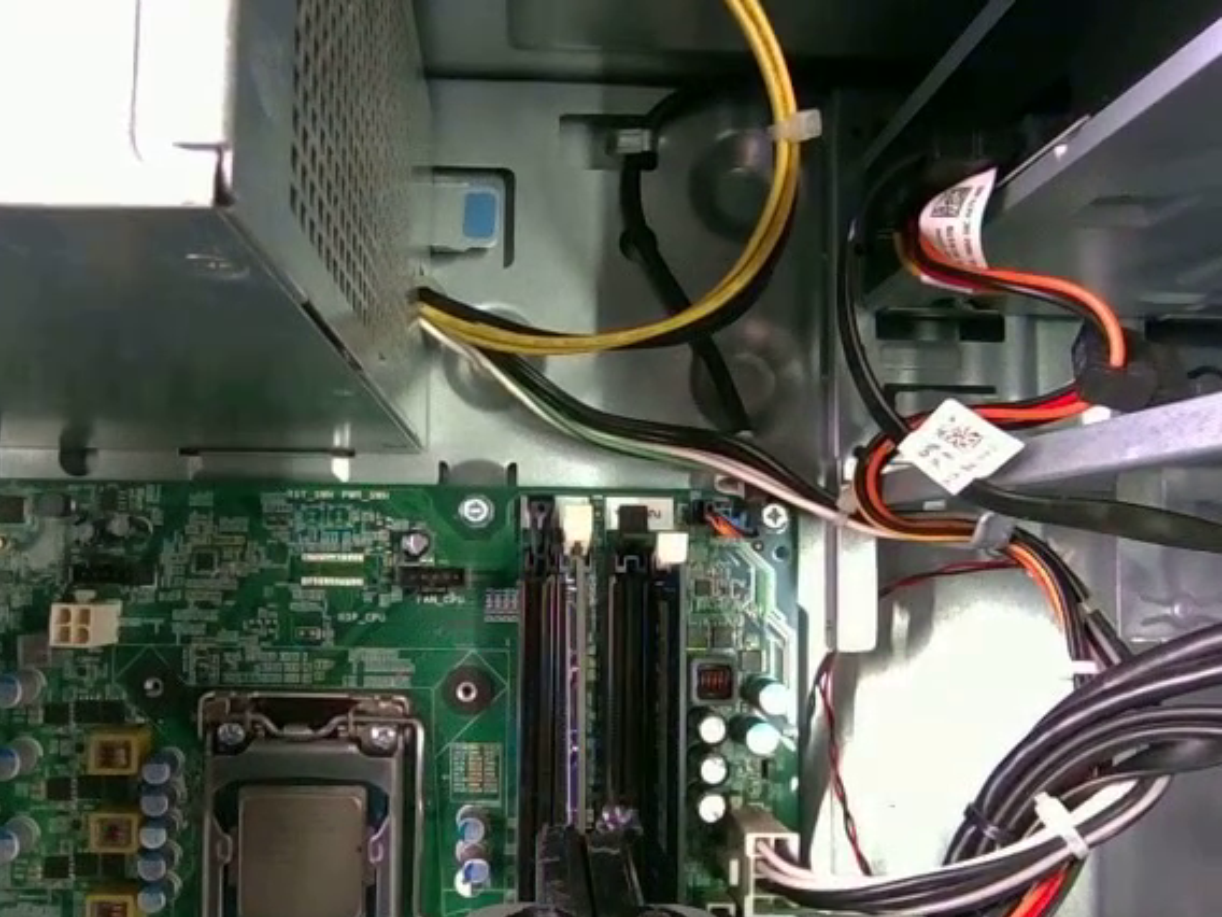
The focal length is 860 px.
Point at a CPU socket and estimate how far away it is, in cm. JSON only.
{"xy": [302, 849], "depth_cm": 19.8}
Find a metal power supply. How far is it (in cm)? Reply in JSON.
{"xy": [59, 259], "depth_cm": 7.9}
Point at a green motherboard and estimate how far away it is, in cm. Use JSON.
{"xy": [276, 580], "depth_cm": 20.7}
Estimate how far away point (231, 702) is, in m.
0.202
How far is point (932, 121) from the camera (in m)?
0.180
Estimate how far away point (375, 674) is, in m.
0.206
